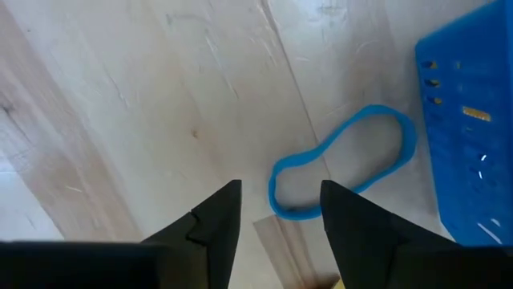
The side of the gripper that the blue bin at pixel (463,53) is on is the right.
